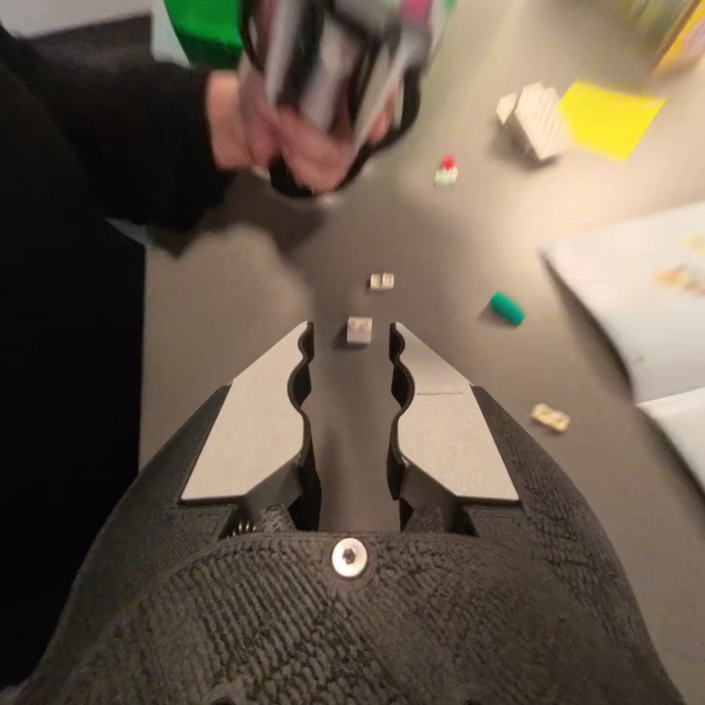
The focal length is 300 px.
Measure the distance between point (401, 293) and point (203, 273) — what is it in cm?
15.4

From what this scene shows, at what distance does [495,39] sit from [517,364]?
39.1 centimetres

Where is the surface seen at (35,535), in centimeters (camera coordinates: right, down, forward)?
(-17.3, 10.0, 16.1)

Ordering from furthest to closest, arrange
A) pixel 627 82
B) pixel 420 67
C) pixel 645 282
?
pixel 627 82 → pixel 645 282 → pixel 420 67

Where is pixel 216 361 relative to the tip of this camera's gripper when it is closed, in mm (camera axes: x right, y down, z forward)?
(-92, 20, 47)

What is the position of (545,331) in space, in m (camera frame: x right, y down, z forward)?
(0.126, -0.014, 0.193)

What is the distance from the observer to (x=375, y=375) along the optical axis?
0.189 metres

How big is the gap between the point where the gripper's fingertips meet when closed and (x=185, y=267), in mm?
164

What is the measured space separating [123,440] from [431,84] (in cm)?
42.4

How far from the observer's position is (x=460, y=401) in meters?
0.088

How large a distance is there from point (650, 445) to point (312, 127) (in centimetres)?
26.4

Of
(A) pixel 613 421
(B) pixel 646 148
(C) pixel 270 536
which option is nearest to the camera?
(C) pixel 270 536

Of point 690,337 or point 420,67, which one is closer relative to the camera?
point 420,67

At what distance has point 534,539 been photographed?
0.184 feet

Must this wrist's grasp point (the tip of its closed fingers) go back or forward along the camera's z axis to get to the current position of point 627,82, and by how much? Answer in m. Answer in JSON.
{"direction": "forward", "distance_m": 0.134}

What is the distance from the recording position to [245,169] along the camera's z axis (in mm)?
272

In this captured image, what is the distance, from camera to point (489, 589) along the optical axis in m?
0.046

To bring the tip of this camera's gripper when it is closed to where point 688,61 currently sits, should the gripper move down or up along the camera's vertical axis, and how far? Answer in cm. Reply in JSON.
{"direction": "up", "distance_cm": 27.1}

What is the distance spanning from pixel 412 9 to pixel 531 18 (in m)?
0.433

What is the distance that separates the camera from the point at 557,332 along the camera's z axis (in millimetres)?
192

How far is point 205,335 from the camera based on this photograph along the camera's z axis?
0.209 metres

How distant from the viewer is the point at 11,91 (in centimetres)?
15.1

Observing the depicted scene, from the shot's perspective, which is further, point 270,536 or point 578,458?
point 578,458

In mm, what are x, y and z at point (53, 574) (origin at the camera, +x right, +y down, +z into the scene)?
(-182, 135, 181)

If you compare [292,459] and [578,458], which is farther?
[578,458]

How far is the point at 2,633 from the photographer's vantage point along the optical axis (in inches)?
6.67

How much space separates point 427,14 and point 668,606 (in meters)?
0.254
